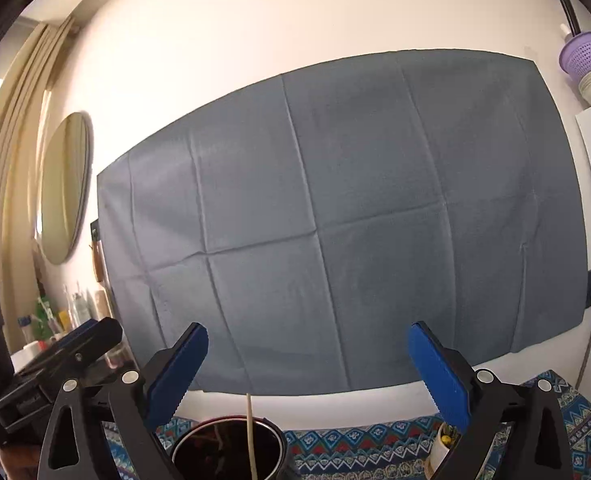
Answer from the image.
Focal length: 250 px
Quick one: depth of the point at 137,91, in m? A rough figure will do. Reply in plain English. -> The camera sees the point at 137,91 at a depth of 0.49 meters.
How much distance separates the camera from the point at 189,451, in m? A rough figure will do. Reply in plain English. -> The point at 189,451 has a depth from the camera of 0.15 meters.
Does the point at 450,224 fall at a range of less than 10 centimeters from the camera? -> no
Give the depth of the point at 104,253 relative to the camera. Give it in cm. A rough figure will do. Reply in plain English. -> The camera is separated from the point at 104,253 by 54 centimeters.
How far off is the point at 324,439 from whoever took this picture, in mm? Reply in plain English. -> From where the picture was taken, the point at 324,439 is about 292 millimeters away.
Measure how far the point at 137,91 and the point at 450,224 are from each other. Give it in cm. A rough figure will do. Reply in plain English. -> The point at 137,91 and the point at 450,224 sit about 79 centimeters from each other.
